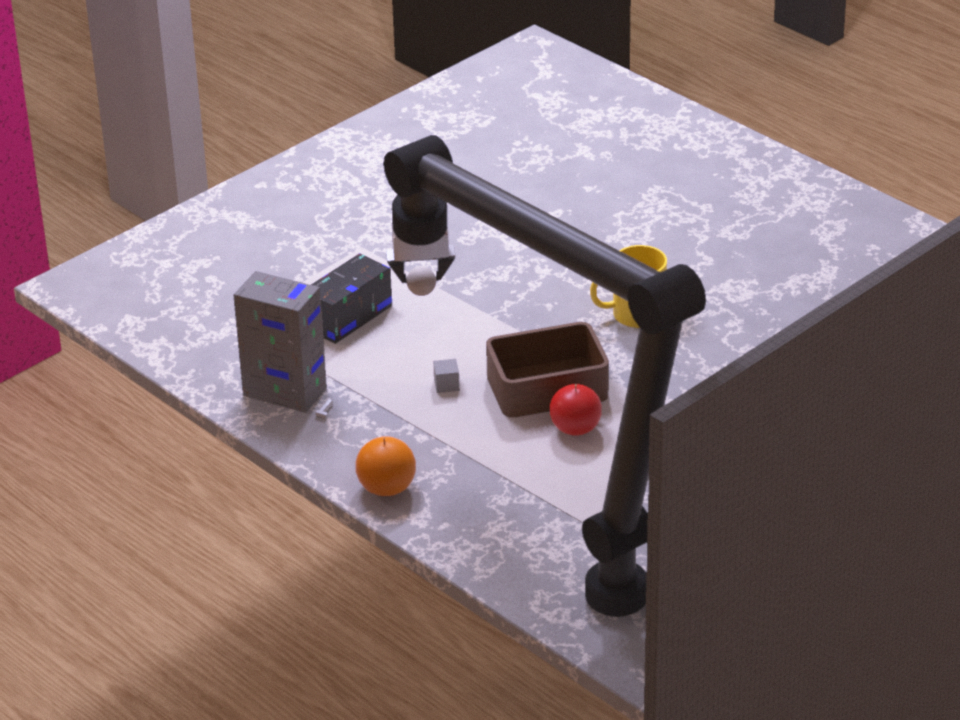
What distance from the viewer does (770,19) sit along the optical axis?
20.992 ft

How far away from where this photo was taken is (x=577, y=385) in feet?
11.868

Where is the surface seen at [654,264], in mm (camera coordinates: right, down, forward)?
(255, -139, 3847)

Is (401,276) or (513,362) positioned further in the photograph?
(513,362)

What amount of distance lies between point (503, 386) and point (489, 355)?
2.75 inches

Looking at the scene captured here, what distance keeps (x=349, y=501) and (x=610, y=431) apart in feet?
1.253

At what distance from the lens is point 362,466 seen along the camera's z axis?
3.502 metres

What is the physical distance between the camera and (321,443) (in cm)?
363.2

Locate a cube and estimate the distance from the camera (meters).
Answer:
(446, 375), 3.700 meters

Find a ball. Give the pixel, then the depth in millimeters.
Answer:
(421, 281), 3464 millimeters

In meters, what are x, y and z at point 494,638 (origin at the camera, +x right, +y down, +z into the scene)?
(0.026, 0.491, 4.647)

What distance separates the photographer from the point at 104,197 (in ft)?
19.110

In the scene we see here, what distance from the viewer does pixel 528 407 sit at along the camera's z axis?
366.3cm

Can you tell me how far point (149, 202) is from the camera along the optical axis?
5.692 metres

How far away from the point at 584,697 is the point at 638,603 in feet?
4.017

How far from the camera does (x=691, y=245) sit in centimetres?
400.2

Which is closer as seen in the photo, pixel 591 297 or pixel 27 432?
pixel 591 297

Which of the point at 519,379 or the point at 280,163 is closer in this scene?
the point at 519,379

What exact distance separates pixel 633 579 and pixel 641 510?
101 mm
